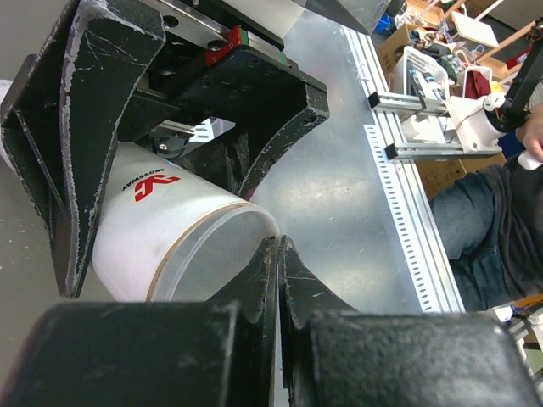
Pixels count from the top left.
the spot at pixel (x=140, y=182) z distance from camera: 13 cm.
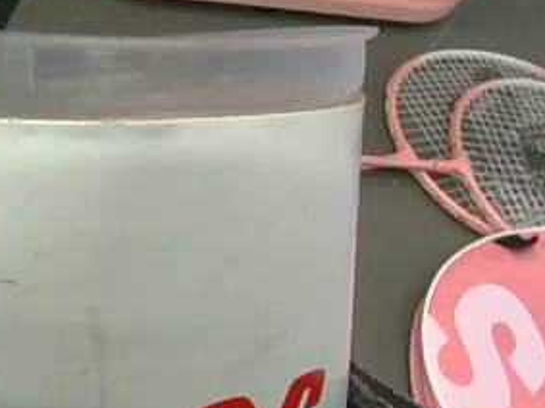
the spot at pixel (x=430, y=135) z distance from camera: 61 cm.
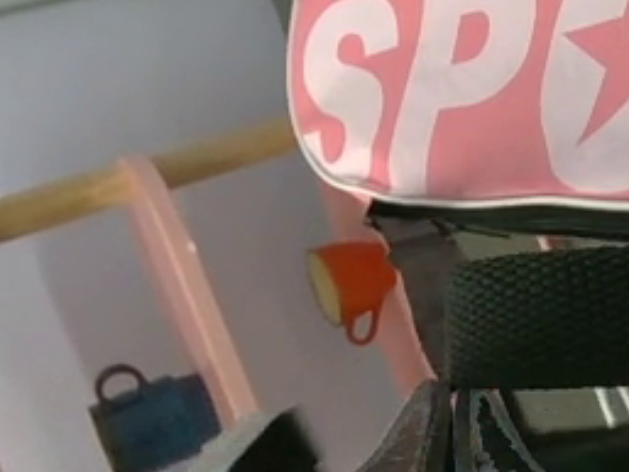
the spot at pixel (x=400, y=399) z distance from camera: 88 cm.
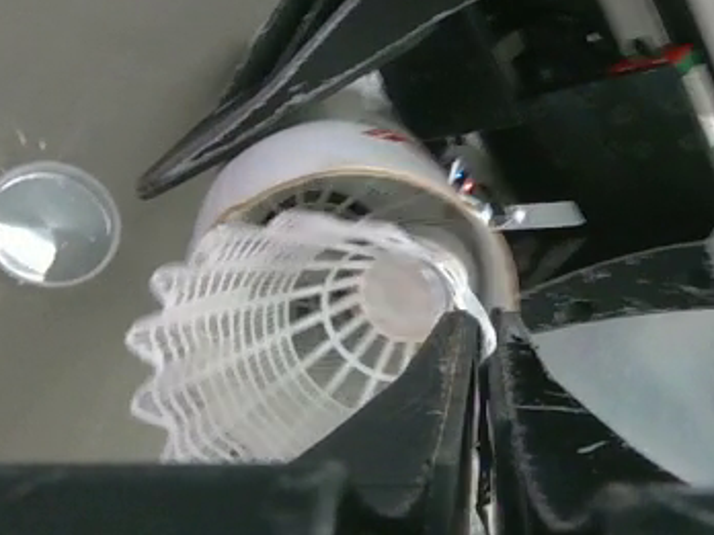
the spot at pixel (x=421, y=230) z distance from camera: 16 cm.
